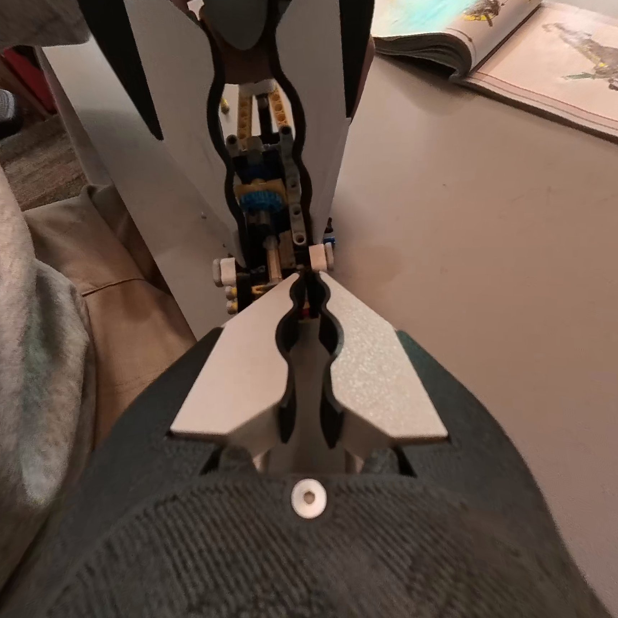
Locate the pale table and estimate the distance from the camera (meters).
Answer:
[488,252], 0.175 meters

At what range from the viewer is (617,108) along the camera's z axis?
0.197 metres

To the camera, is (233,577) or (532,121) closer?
(233,577)

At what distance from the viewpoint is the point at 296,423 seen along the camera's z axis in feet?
0.509

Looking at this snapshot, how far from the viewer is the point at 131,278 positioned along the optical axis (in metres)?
0.252

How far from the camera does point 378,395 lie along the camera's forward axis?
0.073 m

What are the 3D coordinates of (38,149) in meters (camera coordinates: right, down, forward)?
(-1.323, -0.782, 1.399)

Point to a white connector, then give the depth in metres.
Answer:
(320, 254), 0.153 metres

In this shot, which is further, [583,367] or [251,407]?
[583,367]

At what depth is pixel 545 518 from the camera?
0.052m

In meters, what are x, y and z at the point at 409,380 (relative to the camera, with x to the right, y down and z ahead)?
(0.027, 0.019, 0.077)

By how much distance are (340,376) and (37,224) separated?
355 mm

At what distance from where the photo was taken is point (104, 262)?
254 mm

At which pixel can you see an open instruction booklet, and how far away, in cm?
(524,48), 22.8 cm

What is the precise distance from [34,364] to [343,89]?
0.224 meters

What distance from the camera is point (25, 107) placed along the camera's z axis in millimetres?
1413

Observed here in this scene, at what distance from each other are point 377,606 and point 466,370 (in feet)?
0.444

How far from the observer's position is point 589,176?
7.23 inches

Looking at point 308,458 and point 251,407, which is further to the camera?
point 308,458

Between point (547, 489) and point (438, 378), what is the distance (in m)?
0.109
